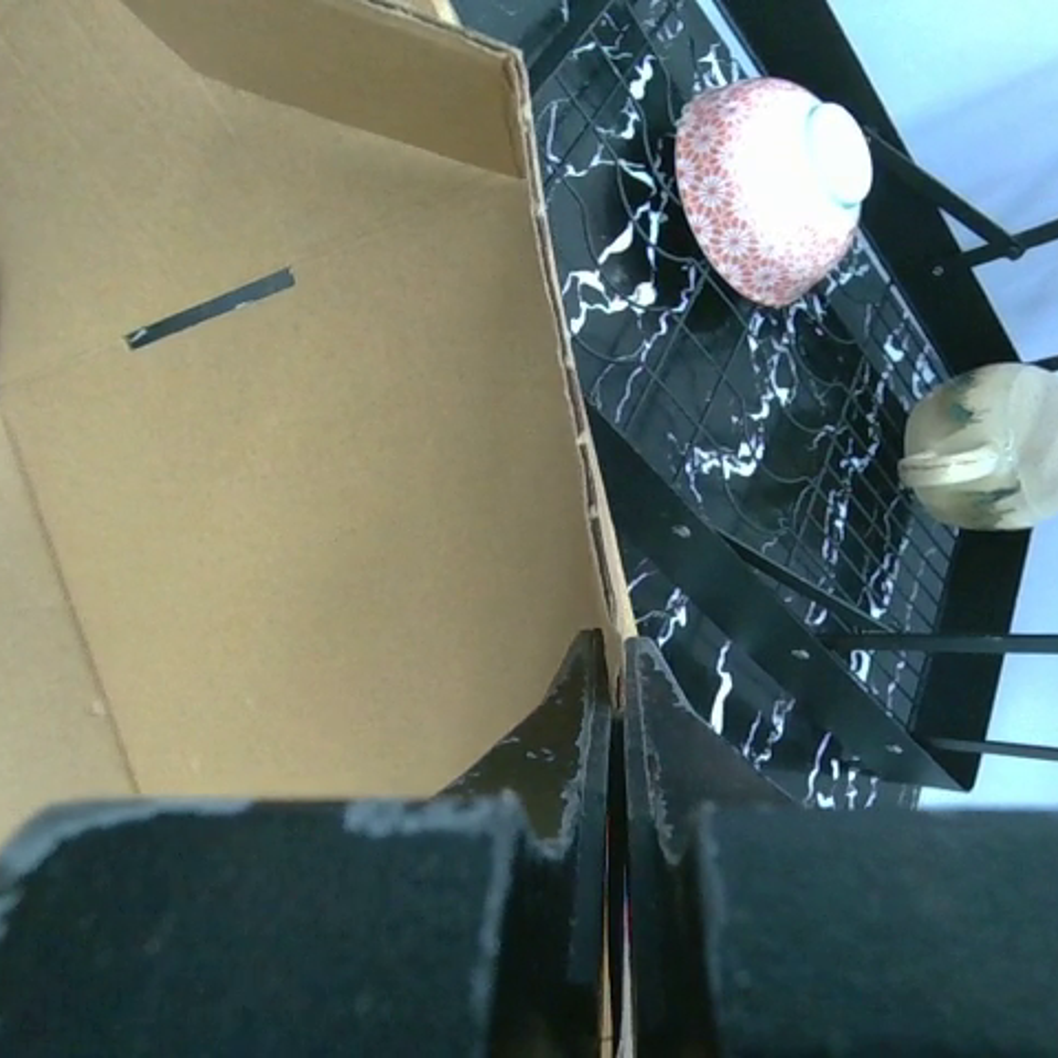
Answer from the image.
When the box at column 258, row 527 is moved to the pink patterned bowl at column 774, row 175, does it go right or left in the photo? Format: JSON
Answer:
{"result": "right"}
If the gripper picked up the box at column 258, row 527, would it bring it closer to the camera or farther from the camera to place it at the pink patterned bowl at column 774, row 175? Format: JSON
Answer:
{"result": "farther"}
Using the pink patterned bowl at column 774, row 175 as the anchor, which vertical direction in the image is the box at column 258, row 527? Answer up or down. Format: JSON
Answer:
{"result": "down"}
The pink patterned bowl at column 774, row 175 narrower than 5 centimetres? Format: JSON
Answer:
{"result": false}
